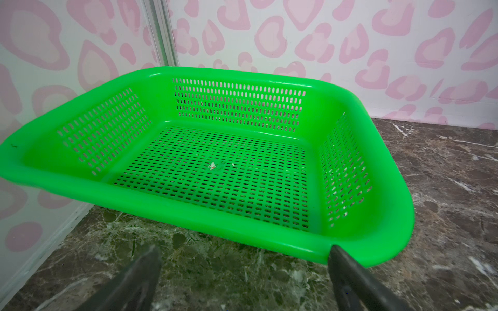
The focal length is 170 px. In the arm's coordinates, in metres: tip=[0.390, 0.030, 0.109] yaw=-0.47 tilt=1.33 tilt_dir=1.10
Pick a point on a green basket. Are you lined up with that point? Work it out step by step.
Green basket: pixel (215, 215)
Spot straight below the gripper: (239, 304)
Error right in the picture: about -0.018 m
Error up in the picture: about 0.026 m
Picture right, in the arm's axes = (cos(yaw), sin(yaw)) = (cos(-0.47), sin(-0.47)) = (0.892, -0.453)
Picture up, in the arm's axes = (-sin(yaw), cos(yaw)) = (0.453, 0.892)
Move = error right * picture right + error up * picture up = -0.018 * (0.892, -0.453) + 0.026 * (0.453, 0.892) = (-0.004, 0.031) m
New position = tip + move = (0.390, 0.030) + (-0.004, 0.031) = (0.386, 0.061) m
Distance to move = sqrt((-0.004)^2 + 0.031^2) = 0.031 m
Lined up (within 0.02 m)? 0.031 >= 0.02, so no
